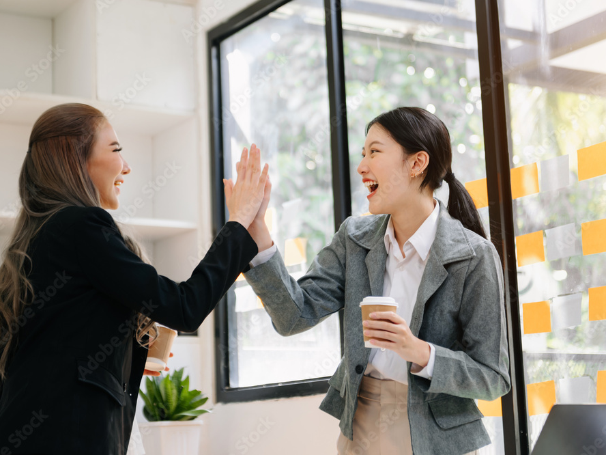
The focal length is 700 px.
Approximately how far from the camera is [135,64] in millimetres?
3861

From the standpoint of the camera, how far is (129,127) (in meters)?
4.04

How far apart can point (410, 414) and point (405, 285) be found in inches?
13.3

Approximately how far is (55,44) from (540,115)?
287 centimetres

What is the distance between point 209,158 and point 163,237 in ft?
1.80

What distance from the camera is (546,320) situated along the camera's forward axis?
225 centimetres

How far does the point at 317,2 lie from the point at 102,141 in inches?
78.4

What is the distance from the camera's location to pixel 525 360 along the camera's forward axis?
2296 mm

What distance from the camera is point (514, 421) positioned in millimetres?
2272

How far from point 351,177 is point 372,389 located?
1.53 m

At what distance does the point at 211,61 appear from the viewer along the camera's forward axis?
4.01m

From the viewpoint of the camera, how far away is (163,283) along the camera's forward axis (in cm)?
147

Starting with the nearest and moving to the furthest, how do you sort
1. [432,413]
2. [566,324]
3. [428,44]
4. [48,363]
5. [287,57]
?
[48,363], [432,413], [566,324], [428,44], [287,57]

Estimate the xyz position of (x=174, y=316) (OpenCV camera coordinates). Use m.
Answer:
(-0.27, 0.19, 1.45)

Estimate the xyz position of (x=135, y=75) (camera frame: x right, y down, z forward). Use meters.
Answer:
(-0.93, -0.84, 3.85)

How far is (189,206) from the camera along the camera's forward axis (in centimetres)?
399

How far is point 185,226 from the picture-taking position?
3850 millimetres

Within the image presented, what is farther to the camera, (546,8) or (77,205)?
(546,8)

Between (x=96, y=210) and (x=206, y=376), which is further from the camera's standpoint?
(x=206, y=376)

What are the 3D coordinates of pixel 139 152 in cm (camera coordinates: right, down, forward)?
(-99, -46, 419)

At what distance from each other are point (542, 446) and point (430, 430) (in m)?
0.37

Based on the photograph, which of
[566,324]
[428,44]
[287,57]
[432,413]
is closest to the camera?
[432,413]

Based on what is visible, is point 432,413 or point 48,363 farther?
point 432,413
